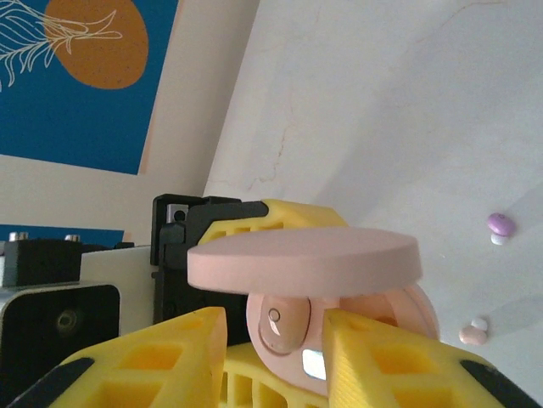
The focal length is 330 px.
farther one between the lid at (x=304, y=257) and the seated earbud at (x=284, y=327) ... the seated earbud
Euclidean pixel (x=208, y=371)–the lid at (x=304, y=257) ... 3.5 cm
pixel (x=333, y=172) depth (from camera) ... 44.9 cm
lens-to-pixel (x=208, y=371) distance ... 7.2 cm
point-to-point distance pixel (x=528, y=340)–the seated earbud at (x=284, y=327) ... 28.2 cm
farther object (pixel (x=528, y=340) | pixel (x=355, y=77)) ... pixel (x=355, y=77)
nearer item, pixel (x=170, y=150) vs pixel (x=509, y=42) ... pixel (x=509, y=42)
